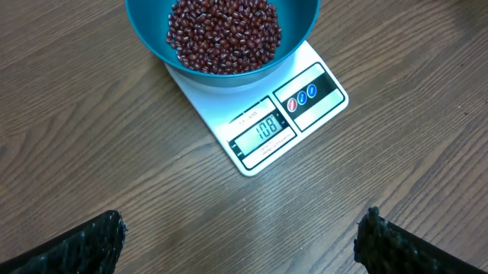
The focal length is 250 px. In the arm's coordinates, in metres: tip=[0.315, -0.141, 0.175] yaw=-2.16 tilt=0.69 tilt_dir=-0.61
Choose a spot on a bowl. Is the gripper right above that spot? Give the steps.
Bowl: at (146, 38)
Where the gripper would land: (241, 206)
Offset right in the image ≈ -0.083 m
Offset up in the image ≈ 0.138 m
Image right, in the arm's axes = (cos(yaw), sin(yaw)) = (cos(-2.16), sin(-2.16)) = (-0.556, -0.831)
Image up, in the arm's axes = (-sin(yaw), cos(yaw)) = (0.831, -0.556)
Move = offset right × image right + offset up × image up = -0.083 × (-0.556, -0.831) + 0.138 × (0.831, -0.556) = (0.161, -0.008) m
New position = tip + move = (0.315, -0.141) + (0.161, -0.008) = (0.476, -0.149) m
Length of the move = √(0.161² + (-0.008)²) = 0.161 m
Lined up (within 0.02 m)? 0.161 ≥ 0.02, so no
